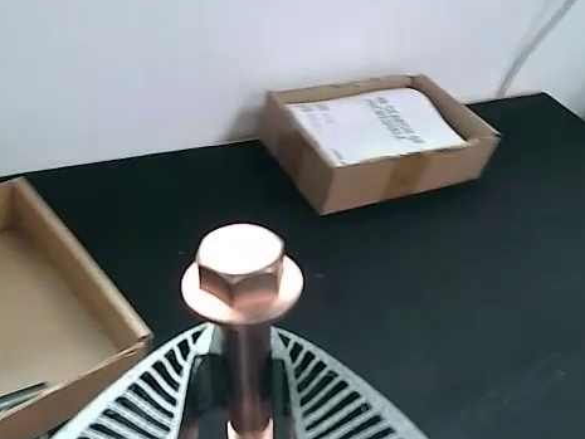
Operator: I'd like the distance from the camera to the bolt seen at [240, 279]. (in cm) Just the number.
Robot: 9.6
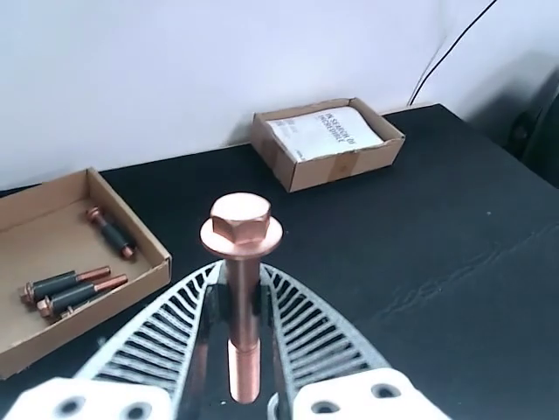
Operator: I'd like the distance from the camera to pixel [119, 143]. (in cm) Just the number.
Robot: 47.8
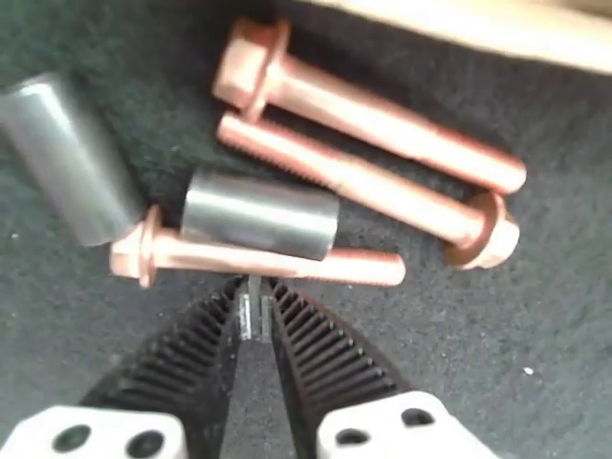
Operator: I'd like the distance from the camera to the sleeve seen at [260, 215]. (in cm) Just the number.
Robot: 11.0
